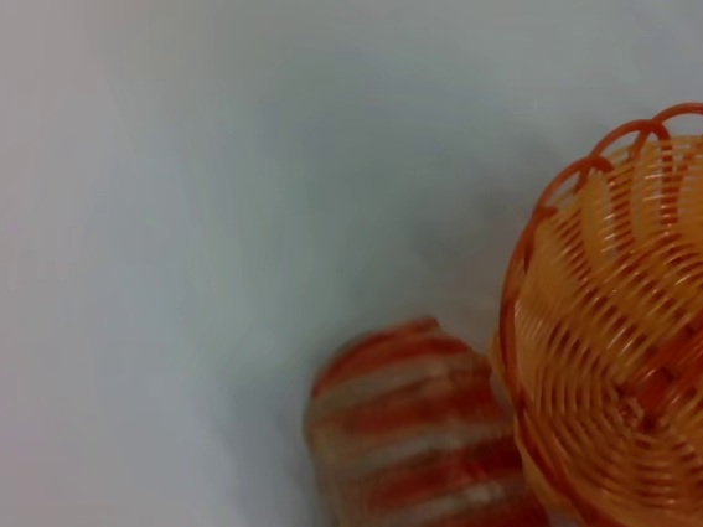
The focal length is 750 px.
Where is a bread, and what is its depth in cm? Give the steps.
Pixel: (435, 482)
Opposite edges: (332, 520), (516, 449)
Span in the image = √((516 - 332)² + (520 - 449)²) = 197 px
Actual span ≈ 5.3 cm
Distance from the camera = focal length · actual span / span in the image = 750 · 5.3 / 197 = 20.2 cm
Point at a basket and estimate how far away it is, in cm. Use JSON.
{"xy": [631, 372], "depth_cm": 23.2}
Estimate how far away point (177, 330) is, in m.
0.234
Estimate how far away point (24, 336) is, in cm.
22.4
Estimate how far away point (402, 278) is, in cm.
25.8
